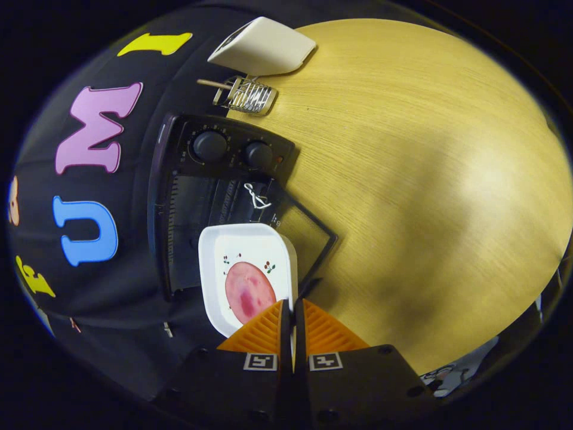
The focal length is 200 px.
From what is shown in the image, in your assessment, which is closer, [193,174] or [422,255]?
[422,255]

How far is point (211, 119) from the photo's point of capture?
0.611 feet

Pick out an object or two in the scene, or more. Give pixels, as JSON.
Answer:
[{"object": "open toaster oven", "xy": [195, 197]}]

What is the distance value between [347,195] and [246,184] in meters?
0.150

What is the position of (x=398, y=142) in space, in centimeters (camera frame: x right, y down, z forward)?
(12.9, -9.9, 18.7)

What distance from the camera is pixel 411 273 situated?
18.3 cm

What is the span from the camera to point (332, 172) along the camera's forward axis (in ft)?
0.850

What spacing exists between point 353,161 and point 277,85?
278 millimetres

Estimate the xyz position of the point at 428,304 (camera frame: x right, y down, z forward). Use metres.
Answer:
(0.168, 0.120, 0.162)

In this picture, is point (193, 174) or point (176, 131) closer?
point (176, 131)

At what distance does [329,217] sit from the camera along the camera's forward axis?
0.878 feet

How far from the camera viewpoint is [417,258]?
17.9cm

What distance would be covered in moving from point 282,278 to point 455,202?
0.194m

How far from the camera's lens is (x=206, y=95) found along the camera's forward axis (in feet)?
1.663

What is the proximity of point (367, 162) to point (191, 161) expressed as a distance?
21.2 centimetres

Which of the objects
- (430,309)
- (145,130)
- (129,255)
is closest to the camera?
(430,309)

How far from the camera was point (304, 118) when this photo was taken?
0.947ft

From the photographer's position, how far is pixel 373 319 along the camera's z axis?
21.4 centimetres
